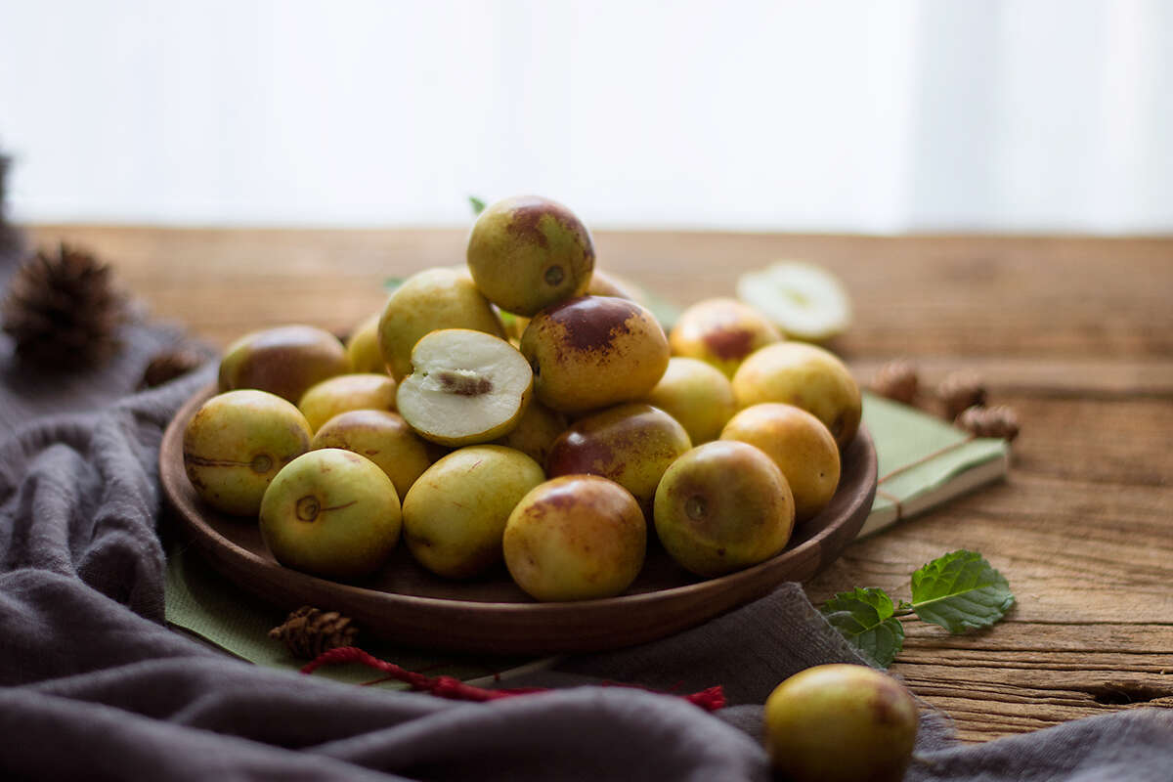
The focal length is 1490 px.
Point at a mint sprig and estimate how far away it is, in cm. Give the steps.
Position in the image: (934, 603)
Edges: (835, 629), (1007, 582)
Span in the image = √((1007 − 835)² + (629 − 582)²) = 178 px
True span ≈ 4.6 cm
Depth = focal length × true span ÷ span in the image = 1490 × 4.6 ÷ 178 = 38.5 cm
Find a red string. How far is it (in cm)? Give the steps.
Position in the image: (470, 692)
Edges: (309, 664), (723, 706)
Span in the image = √((723 − 309)² + (706 − 664)²) = 416 px
True span ≈ 9.6 cm
Depth = focal length × true span ÷ span in the image = 1490 × 9.6 ÷ 416 = 34.4 cm
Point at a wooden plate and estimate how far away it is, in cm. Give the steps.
Position in the image: (505, 603)
Edges: (195, 544), (828, 562)
Span in the image = √((828 − 195)² + (562 − 544)²) = 633 px
True span ≈ 15.3 cm
Depth = focal length × true span ÷ span in the image = 1490 × 15.3 ÷ 633 = 36.0 cm
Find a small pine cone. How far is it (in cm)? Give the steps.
Position in the image: (315, 632)
Edges: (269, 634), (357, 629)
Span in the image = √((357 − 269)² + (634 − 629)²) = 88 px
True span ≈ 2.1 cm
Depth = focal length × true span ÷ span in the image = 1490 × 2.1 ÷ 88 = 35.6 cm
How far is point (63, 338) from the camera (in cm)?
52.7
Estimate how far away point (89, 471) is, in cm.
42.3
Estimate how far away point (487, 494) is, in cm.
36.9
